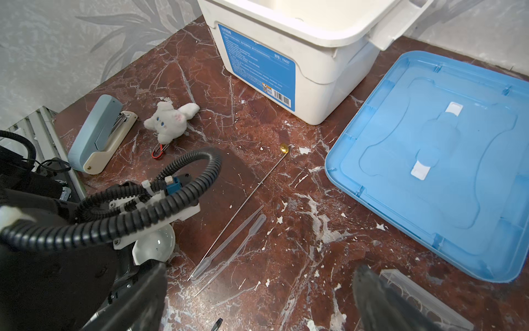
The droppers at (239, 248) lies, in relation to the stapler at (100, 135), on the right side of it in the image.
The way the droppers at (239, 248) must go, vertically in the frame, to land at the stapler at (100, 135) is up.
